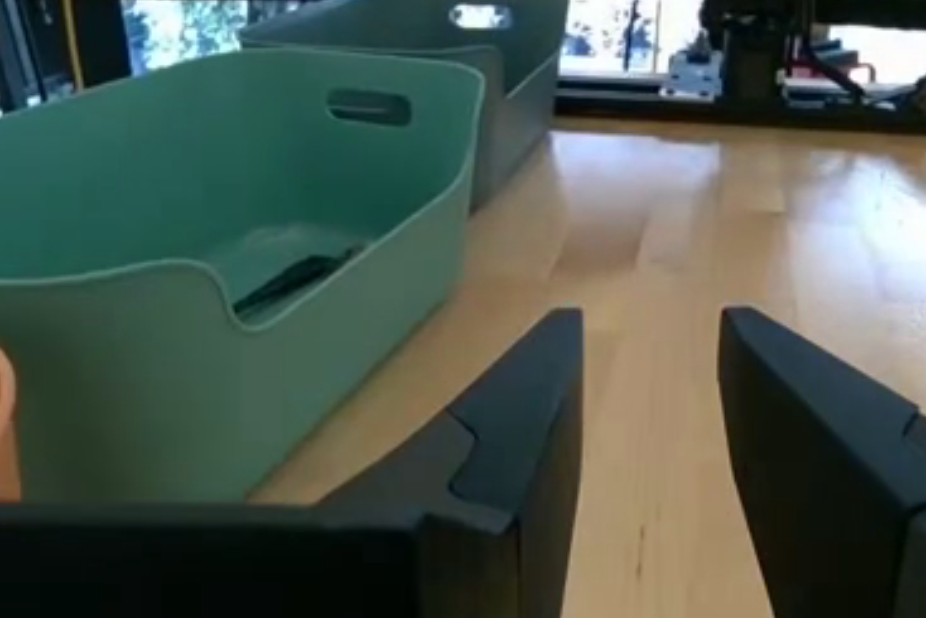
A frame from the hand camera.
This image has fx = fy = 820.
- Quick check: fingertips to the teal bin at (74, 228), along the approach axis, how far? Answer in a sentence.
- That'd be 27.4 cm.
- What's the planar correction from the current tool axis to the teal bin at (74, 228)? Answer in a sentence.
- Move the gripper 25.8 cm to the left and 9.6 cm down.
